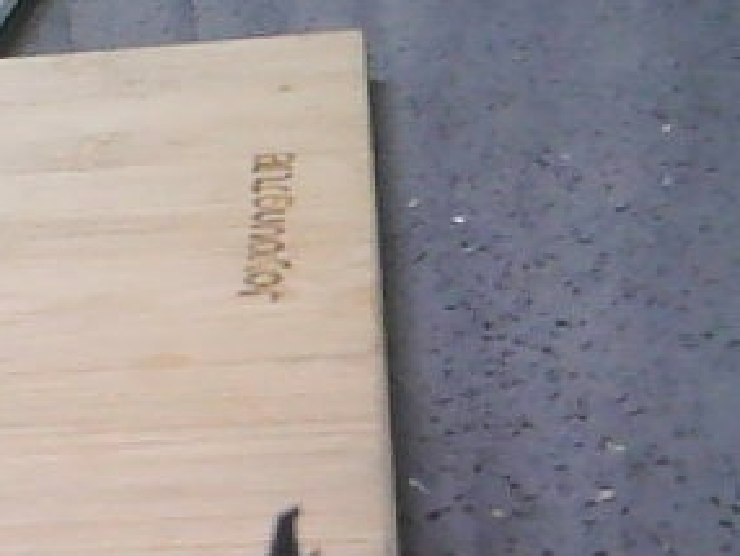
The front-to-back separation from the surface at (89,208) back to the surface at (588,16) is 141 millimeters.
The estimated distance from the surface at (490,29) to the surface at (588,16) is 33 millimeters.
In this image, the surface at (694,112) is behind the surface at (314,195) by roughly 71 millimeters.
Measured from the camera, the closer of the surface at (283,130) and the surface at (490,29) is the surface at (283,130).
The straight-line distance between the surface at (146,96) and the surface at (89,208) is 68 millimeters.
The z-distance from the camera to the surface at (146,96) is 352 millimeters.
